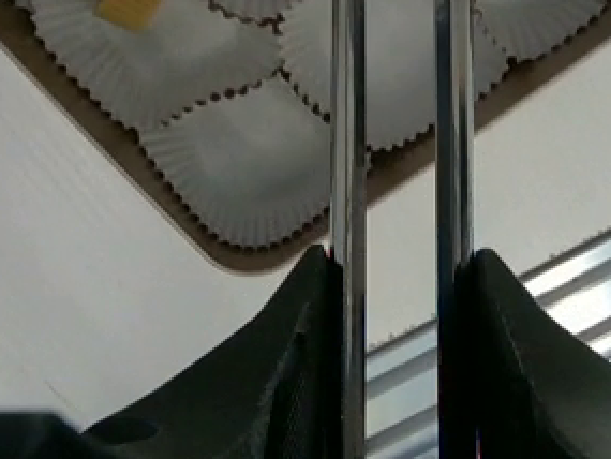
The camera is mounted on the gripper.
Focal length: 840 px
Question: How far from the camera would you say the spot at (84, 146) is? Roughly is fine.
Answer: 34 cm

Question: camera to the spot at (290, 430) longer than camera to the spot at (507, 125)? Answer yes or no.
Answer: no

Question: Which is closer to the camera if you compare the spot at (404, 329) and the spot at (498, 273)?
Answer: the spot at (498, 273)

Question: How far back from the lens is the spot at (65, 241)? Roughly is fine.
Answer: 36 cm

